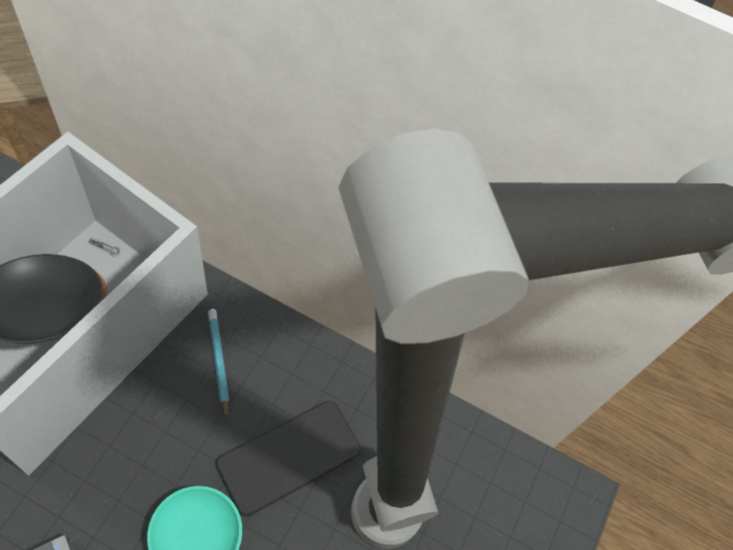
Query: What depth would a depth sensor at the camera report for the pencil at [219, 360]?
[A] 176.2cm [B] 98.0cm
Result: B
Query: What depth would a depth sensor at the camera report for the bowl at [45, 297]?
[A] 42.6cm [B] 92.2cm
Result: B
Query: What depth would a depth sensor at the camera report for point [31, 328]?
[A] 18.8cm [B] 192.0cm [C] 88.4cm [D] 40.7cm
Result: C
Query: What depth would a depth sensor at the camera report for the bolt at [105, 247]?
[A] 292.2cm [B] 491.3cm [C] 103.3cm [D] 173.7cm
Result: C
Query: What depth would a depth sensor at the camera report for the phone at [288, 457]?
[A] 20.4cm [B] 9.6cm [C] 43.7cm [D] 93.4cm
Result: D
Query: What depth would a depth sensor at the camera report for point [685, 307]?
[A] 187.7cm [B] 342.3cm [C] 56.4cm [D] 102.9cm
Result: D
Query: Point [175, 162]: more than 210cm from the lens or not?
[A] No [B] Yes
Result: A
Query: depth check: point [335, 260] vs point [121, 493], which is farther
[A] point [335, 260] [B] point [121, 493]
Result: A
